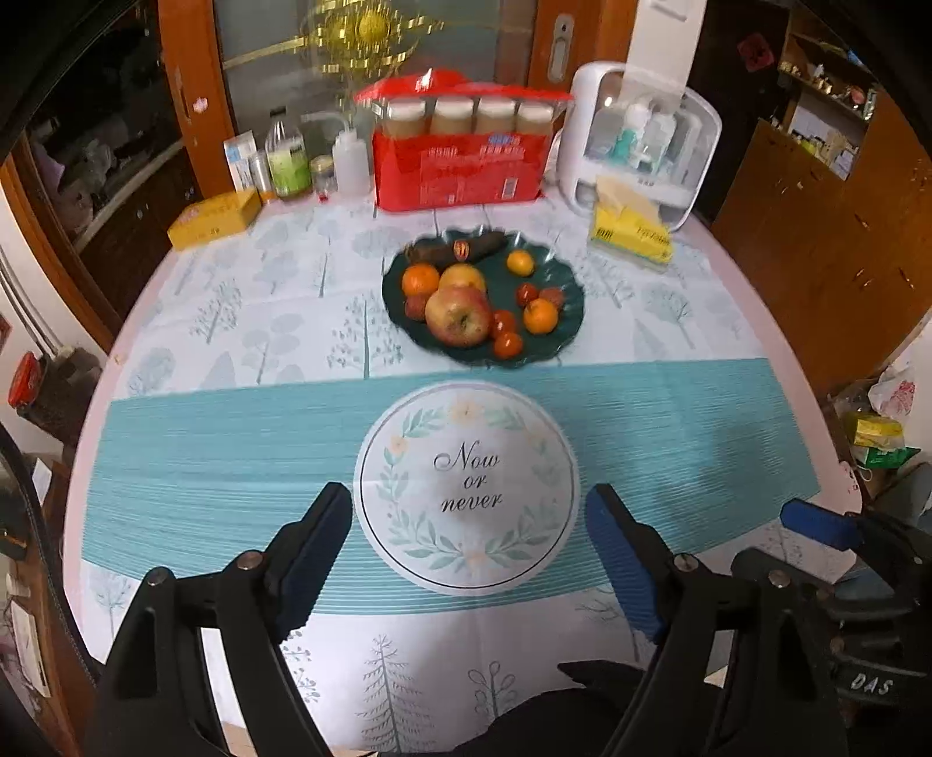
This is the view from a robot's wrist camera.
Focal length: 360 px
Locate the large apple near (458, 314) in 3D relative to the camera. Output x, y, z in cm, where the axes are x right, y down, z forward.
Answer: (-0.5, -7.7, 33.1)
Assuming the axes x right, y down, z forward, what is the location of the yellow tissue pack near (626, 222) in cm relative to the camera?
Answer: (24.6, -26.3, 45.6)
